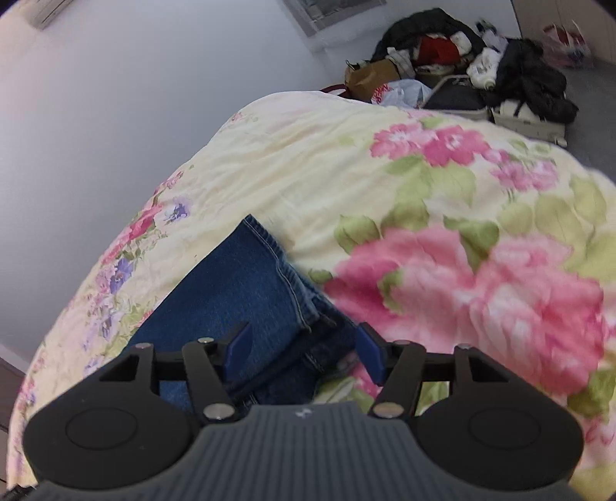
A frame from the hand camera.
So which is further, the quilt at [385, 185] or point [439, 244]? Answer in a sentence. Comparing how far the quilt at [385, 185] and point [439, 244] are from the camera, the farther is the quilt at [385, 185].
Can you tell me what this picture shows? A black gripper is held over a bed with a floral cover, where a folded piece of dark denim lies, and there is a pile of clothes and bags in the background.
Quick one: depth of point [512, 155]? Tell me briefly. Point [512, 155] lies at roughly 18.5 centimetres from the camera.
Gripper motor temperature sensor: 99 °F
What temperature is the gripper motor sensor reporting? 99 °F.
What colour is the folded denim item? Dark blue.
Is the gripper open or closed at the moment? It is open.
